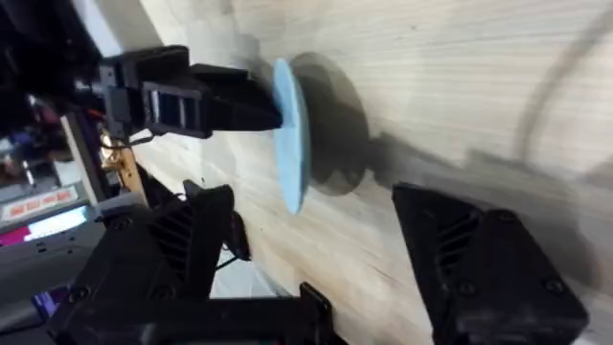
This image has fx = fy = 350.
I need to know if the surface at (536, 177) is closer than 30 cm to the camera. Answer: yes
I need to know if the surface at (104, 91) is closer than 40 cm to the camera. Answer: yes
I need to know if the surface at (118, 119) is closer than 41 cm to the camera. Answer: yes
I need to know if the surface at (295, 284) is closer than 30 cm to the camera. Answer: no
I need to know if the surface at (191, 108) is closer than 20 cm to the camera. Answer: no
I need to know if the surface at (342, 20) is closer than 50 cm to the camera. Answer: yes
